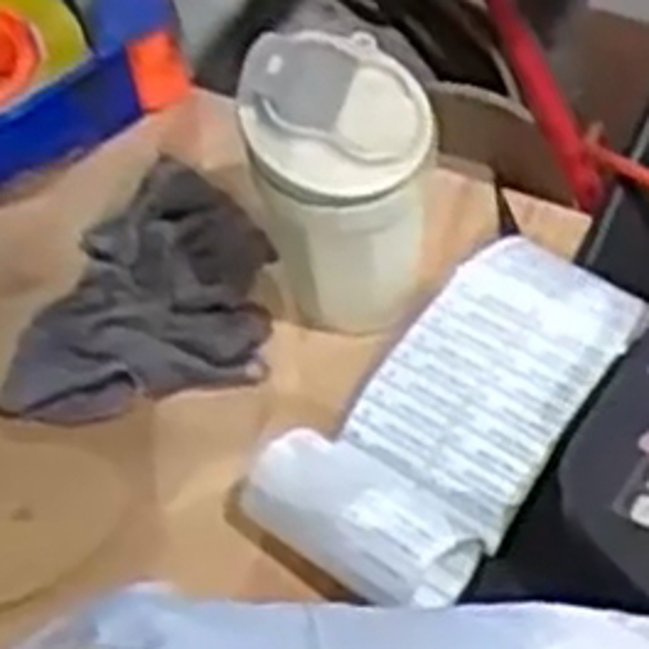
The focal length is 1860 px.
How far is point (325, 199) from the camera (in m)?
0.868
